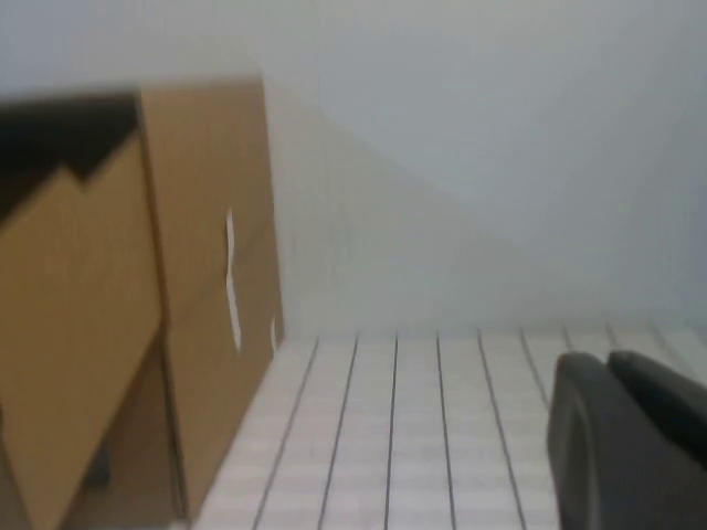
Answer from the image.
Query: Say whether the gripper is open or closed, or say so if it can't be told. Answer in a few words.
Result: Can't tell from this view
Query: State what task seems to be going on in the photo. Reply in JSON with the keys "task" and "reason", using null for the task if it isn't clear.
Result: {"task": null, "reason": "nothing is visibly being held or moved"}
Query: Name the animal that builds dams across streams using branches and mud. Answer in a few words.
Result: The beaver
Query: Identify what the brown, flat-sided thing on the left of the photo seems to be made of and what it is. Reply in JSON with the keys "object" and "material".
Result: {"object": "box or panel structure", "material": "cardboard"}
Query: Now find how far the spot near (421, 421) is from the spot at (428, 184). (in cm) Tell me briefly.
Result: 24.5 cm
